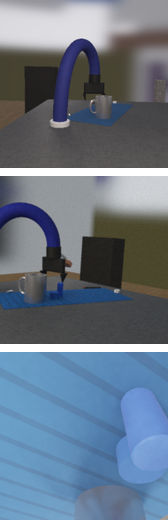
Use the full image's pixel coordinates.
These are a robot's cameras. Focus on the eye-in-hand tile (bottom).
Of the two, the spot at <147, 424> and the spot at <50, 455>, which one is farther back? The spot at <50, 455>.
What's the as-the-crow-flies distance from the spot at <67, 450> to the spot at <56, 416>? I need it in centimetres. About 4.0 cm.
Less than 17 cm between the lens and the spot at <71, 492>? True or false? False.
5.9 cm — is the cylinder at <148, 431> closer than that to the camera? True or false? False.
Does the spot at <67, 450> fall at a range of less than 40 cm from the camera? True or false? True.
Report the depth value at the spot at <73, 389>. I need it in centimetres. About 14.3 cm.
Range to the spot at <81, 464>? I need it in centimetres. About 19.5 cm.
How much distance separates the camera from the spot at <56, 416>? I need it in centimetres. About 15.9 cm.
